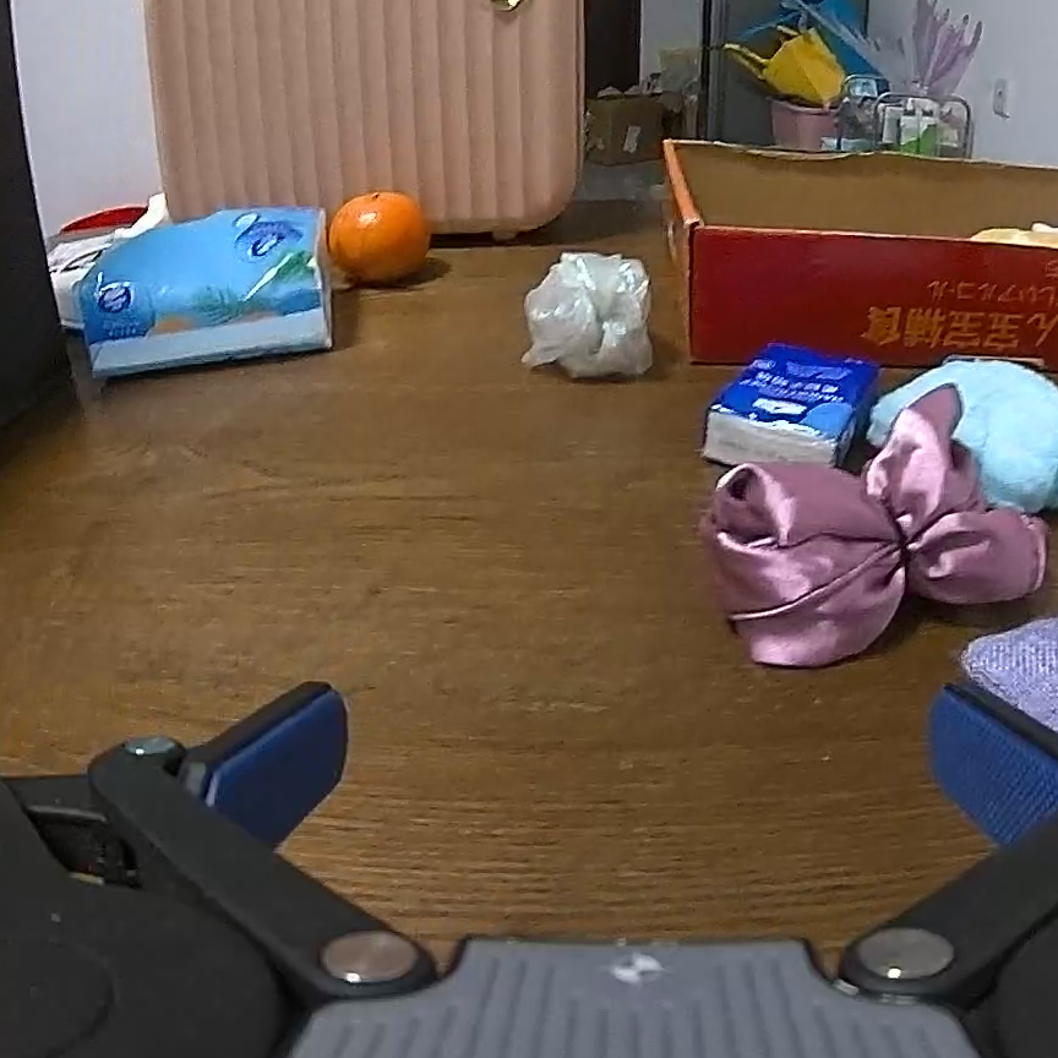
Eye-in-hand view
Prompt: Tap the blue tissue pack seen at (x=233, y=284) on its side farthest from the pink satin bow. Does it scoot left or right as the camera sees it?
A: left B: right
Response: B

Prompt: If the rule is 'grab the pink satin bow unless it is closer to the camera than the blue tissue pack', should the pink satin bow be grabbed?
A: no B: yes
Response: A

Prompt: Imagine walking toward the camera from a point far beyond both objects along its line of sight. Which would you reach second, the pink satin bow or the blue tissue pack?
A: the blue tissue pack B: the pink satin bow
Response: B

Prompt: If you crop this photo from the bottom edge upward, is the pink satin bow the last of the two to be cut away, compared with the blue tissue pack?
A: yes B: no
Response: B

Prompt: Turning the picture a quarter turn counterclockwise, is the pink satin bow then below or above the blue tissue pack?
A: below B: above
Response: B

